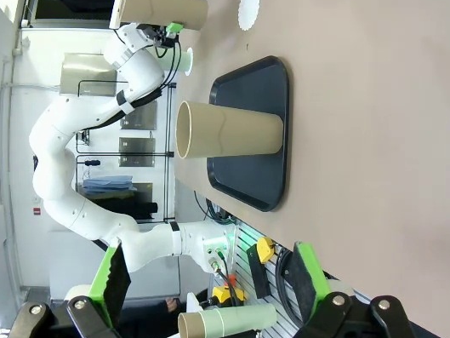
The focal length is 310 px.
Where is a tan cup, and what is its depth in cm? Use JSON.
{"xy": [211, 131], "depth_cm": 42.7}
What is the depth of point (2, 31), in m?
3.207
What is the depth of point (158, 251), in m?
0.956
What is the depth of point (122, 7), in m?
0.489
